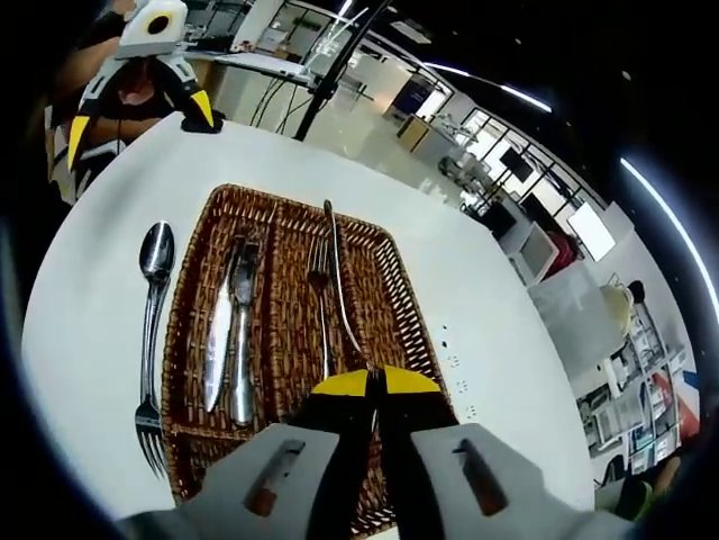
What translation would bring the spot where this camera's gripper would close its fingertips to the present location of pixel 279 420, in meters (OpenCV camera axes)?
(-0.090, 0.077, 0.028)

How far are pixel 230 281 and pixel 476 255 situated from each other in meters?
0.625

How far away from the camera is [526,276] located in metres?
1.582

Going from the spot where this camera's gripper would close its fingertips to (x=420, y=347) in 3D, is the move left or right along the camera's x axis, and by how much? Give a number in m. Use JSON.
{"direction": "right", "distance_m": 0.045}

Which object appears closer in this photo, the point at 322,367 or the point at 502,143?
the point at 322,367

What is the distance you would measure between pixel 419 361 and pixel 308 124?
30.21 inches

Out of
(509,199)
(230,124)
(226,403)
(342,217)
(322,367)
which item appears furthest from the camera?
(509,199)

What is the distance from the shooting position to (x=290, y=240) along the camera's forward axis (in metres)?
0.302

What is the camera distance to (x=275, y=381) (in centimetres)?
17.6

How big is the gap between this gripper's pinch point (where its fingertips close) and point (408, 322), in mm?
163

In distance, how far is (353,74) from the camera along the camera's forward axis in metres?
4.187

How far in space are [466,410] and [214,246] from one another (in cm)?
39.0

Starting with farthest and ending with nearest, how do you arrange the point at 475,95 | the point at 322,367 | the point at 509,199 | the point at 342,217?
the point at 475,95 → the point at 509,199 → the point at 342,217 → the point at 322,367

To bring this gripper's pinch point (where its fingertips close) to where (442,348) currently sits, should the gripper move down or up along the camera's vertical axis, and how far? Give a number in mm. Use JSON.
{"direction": "down", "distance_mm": 72}

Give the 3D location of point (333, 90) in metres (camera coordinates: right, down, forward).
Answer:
(-0.126, -0.549, 0.607)

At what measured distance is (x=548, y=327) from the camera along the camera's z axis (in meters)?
0.755

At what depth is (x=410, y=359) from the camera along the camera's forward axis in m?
0.269

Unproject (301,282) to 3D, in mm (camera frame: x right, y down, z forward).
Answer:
(-83, 24, 270)

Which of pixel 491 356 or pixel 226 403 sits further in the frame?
pixel 491 356

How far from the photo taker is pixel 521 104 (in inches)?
133.61

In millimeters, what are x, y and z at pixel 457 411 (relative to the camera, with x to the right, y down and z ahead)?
(116, 202, 262)

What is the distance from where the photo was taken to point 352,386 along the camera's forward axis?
0.310 feet

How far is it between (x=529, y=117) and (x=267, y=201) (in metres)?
5.670

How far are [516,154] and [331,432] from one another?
4.199 meters

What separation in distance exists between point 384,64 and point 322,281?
19.702 feet

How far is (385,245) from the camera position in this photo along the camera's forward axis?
1.160 feet

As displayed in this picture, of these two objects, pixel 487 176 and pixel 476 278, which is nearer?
pixel 476 278
